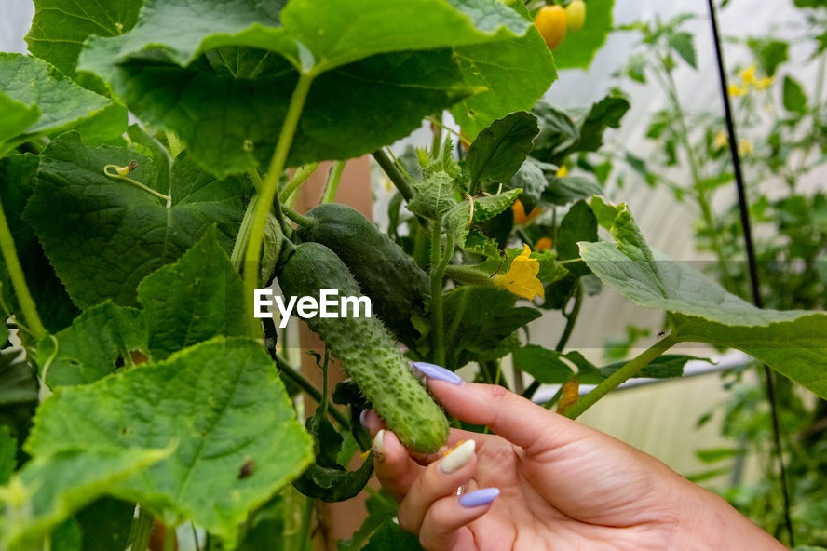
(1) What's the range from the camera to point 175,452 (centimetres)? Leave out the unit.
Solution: 29.6
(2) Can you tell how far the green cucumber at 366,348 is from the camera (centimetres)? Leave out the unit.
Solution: 39.2
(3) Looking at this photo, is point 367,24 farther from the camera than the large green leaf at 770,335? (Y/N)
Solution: N.
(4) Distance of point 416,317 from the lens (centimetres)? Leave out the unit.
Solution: 44.9
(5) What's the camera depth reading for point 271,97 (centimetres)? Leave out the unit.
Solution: 35.3
